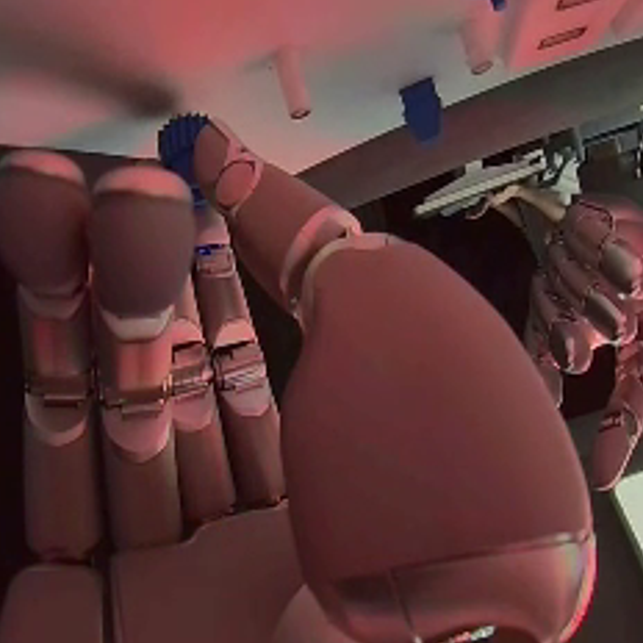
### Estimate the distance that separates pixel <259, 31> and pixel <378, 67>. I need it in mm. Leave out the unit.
66

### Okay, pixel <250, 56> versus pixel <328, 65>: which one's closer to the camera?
pixel <250, 56>

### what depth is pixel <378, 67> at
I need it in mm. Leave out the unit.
140

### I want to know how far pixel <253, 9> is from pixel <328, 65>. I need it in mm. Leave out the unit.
49

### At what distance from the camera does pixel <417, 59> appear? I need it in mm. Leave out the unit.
143

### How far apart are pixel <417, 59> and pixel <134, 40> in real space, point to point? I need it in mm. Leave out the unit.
117

